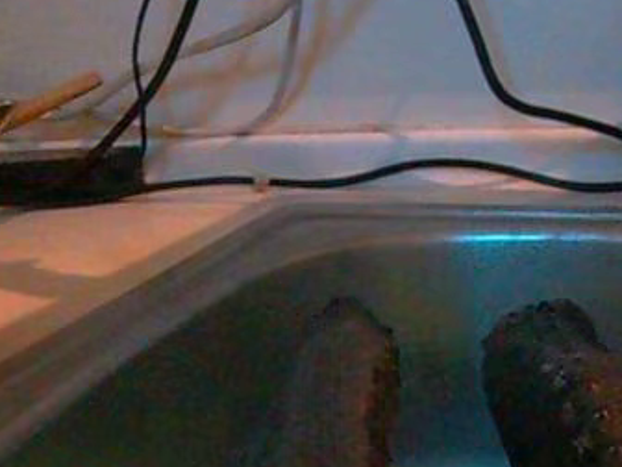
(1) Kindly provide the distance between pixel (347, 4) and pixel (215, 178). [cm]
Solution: approximately 15.0 cm
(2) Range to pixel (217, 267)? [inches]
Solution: approximately 14.7 in
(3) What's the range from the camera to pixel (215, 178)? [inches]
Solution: approximately 21.1 in
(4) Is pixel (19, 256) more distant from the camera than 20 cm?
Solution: yes
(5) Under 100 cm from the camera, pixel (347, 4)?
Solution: yes
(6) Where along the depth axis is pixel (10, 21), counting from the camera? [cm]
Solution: approximately 58.1 cm
